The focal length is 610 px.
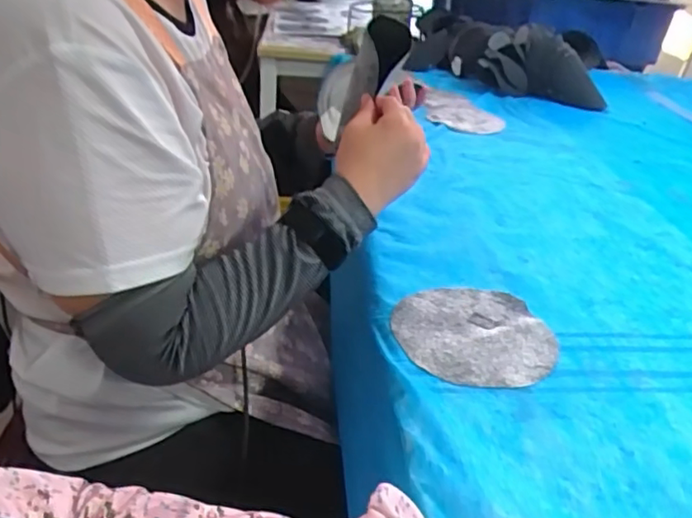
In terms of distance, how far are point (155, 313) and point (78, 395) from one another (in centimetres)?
19.1

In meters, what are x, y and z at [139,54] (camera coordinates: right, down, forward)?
(-0.161, -0.160, 0.474)

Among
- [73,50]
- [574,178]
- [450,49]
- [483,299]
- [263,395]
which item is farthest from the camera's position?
[450,49]

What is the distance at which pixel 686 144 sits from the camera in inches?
44.76

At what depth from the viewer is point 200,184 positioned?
21.05 inches

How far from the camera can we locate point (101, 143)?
1.481 feet

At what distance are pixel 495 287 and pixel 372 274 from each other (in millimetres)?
132

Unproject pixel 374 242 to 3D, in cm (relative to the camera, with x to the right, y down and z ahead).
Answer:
(3.4, -2.0, 72.3)

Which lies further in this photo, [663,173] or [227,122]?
[663,173]

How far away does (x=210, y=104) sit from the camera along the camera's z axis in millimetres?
606

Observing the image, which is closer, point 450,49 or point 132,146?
point 132,146

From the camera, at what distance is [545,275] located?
2.234 feet

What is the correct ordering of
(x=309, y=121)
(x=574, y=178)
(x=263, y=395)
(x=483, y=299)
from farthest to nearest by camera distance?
1. (x=574, y=178)
2. (x=309, y=121)
3. (x=263, y=395)
4. (x=483, y=299)

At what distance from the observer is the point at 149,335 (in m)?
0.511

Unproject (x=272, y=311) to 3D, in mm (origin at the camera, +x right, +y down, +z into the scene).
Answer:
(-68, 49, 564)

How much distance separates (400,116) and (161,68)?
0.231m

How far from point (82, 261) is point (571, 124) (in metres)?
1.028

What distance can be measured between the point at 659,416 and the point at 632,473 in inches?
2.89

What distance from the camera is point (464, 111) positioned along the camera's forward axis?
1.233m

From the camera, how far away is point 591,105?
134.5cm

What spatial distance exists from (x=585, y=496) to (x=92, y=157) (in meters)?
0.421

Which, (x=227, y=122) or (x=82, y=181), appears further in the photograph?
(x=227, y=122)

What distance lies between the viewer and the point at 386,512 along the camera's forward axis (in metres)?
0.279
